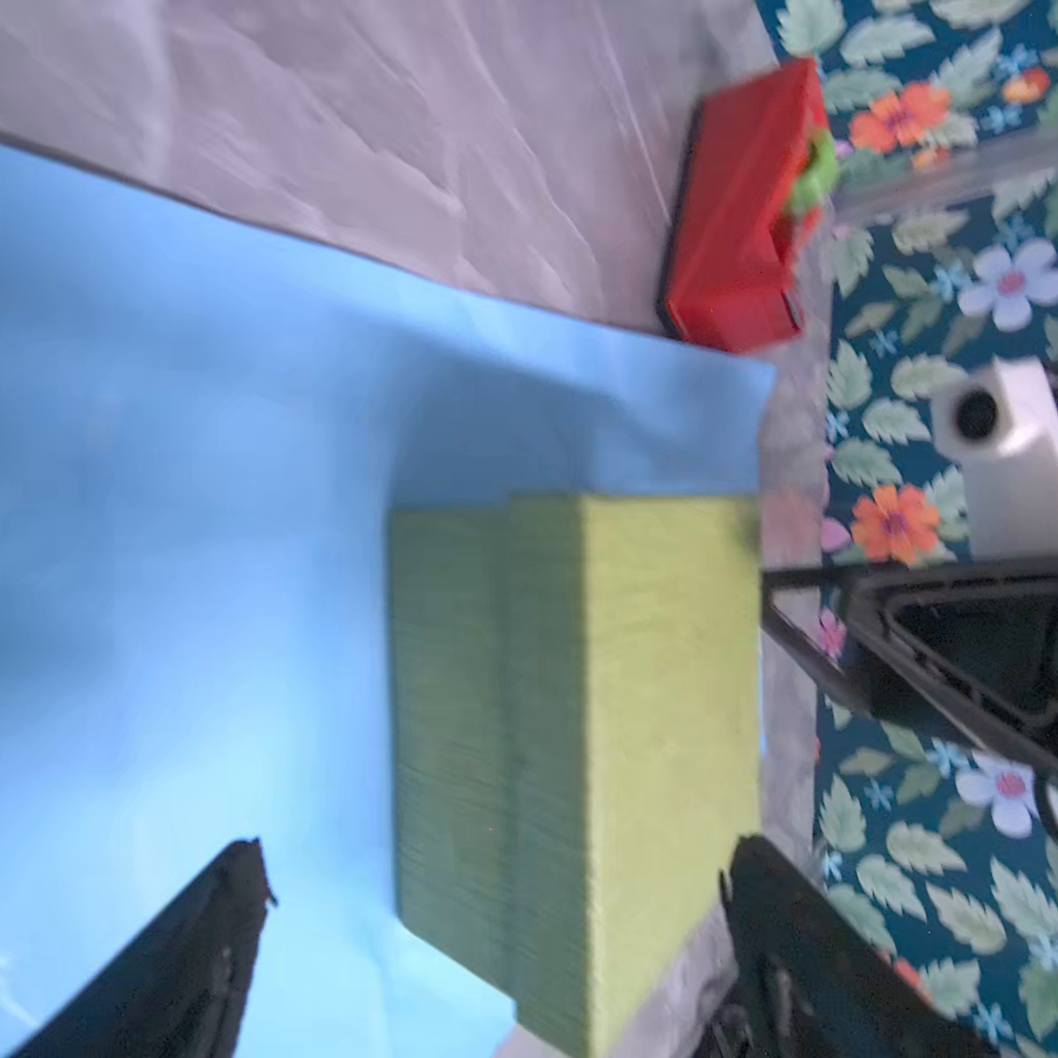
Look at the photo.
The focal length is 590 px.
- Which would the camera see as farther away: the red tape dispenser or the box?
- the red tape dispenser
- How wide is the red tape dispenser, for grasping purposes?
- 3.4 in
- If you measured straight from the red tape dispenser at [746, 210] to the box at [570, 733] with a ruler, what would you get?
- 11.7 in
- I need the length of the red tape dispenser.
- 6.2 in
